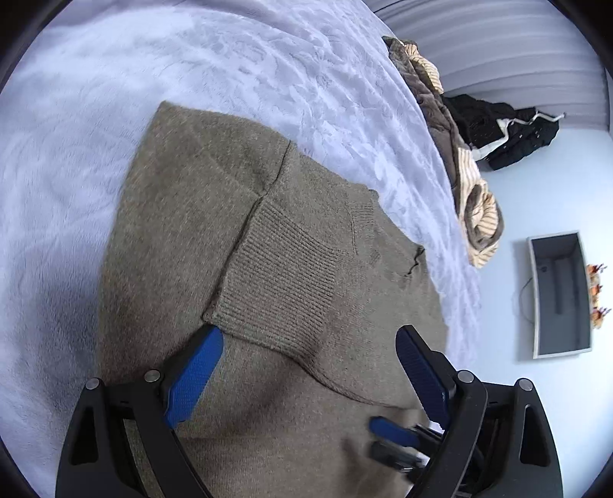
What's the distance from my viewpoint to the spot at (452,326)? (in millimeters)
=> I'd say 417 mm.
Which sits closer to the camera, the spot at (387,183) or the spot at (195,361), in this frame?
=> Pretty sure it's the spot at (195,361).
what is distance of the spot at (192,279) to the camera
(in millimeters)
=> Its depth is about 107 mm.
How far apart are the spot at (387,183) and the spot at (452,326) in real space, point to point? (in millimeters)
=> That's roughly 347 mm.
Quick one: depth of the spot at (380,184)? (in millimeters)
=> That's 255 mm.
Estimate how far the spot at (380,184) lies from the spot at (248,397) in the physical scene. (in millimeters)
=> Estimated: 246 mm.
